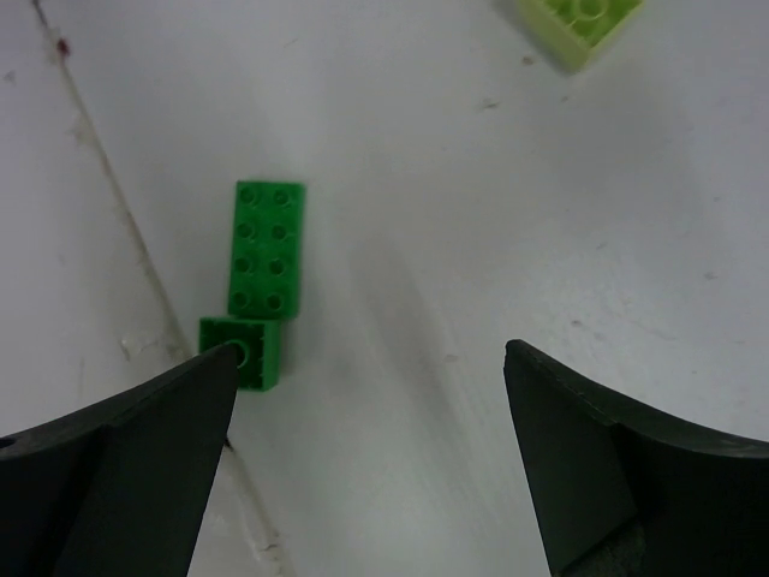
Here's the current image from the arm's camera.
[INFO] the long dark green brick located at (267, 249) separation from fingertips (metres): 0.093
